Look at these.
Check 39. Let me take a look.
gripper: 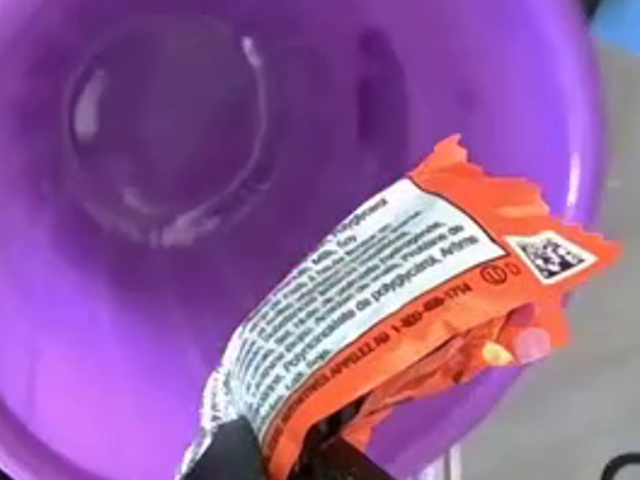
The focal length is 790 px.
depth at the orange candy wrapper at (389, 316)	9.2 centimetres
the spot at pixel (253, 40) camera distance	27.0 centimetres
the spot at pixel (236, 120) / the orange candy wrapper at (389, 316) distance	20.0 centimetres
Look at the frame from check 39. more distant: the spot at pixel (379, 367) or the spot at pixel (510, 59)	the spot at pixel (510, 59)
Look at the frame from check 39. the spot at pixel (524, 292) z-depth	9.1 centimetres
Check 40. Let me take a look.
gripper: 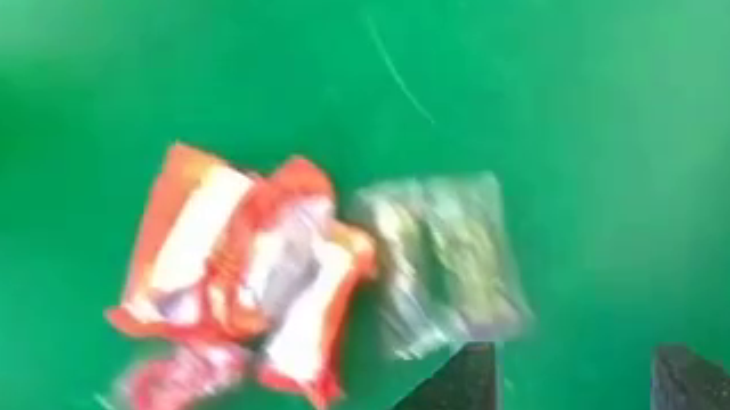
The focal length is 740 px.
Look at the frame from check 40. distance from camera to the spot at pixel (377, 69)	33.7 centimetres
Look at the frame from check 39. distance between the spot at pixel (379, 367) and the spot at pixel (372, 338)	0.4 centimetres
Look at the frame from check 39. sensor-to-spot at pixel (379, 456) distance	22.2 centimetres
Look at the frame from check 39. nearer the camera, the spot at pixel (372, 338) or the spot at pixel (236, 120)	the spot at pixel (372, 338)
